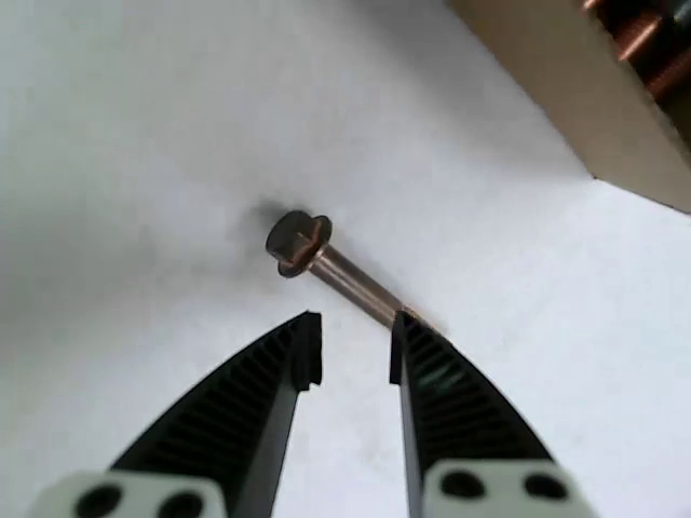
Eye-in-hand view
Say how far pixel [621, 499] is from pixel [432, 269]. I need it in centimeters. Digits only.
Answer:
14.6
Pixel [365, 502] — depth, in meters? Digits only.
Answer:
0.189
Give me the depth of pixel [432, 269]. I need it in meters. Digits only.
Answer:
0.161
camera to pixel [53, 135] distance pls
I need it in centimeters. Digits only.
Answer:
13.0
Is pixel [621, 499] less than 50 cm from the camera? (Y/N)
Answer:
Y
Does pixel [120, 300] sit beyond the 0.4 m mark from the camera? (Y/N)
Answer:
N
